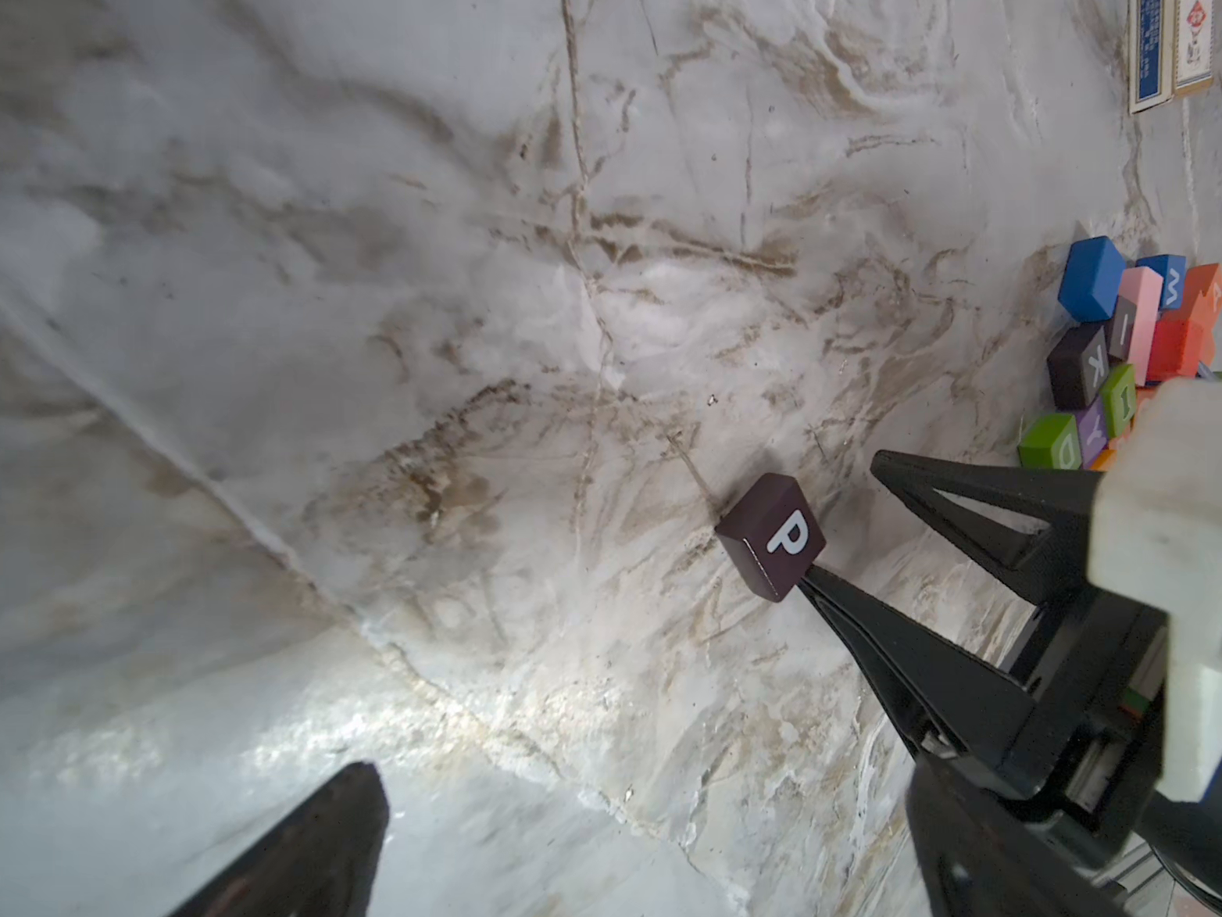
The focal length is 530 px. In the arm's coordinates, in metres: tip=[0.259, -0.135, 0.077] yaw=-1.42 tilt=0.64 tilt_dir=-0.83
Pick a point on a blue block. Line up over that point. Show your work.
Blue block: pixel (1095, 262)
Where the gripper would land: (525, 651)
Offset right in the image ≈ 0.294 m
Offset up in the image ≈ 0.134 m
Image right, in the arm's axes = (cos(yaw), sin(yaw)) = (cos(-1.42), sin(-1.42)) = (0.150, -0.989)
Image up, in the arm's axes = (-sin(yaw), cos(yaw)) = (0.989, 0.150)
Move = offset right · image right + offset up · image up = 0.294 · (0.150, -0.989) + 0.134 · (0.989, 0.150) = (0.177, -0.271) m
Target = tip + move = (0.259, -0.135) + (0.177, -0.271) = (0.436, -0.406) m
Length of the move = √(0.177² + (-0.271)²) = 0.324 m
Lined up to begin with (within 0.02 m)? 0.324 ≥ 0.02, so no
